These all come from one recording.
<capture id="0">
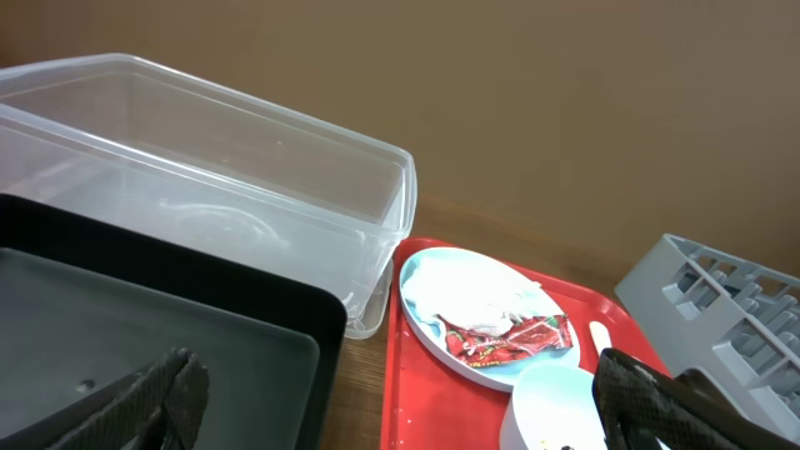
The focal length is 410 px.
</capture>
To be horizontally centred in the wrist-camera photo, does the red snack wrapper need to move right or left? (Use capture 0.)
left
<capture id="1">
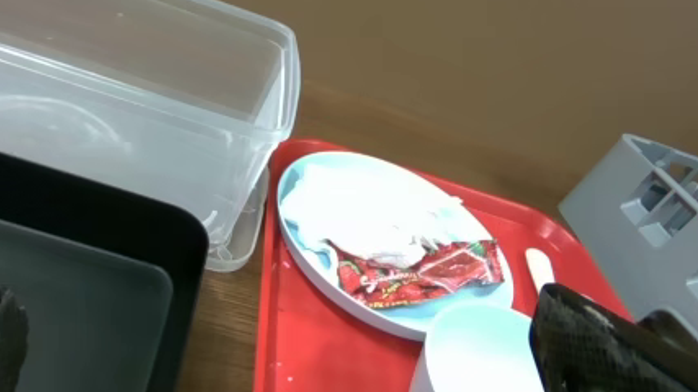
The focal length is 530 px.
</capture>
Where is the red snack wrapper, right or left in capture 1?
right
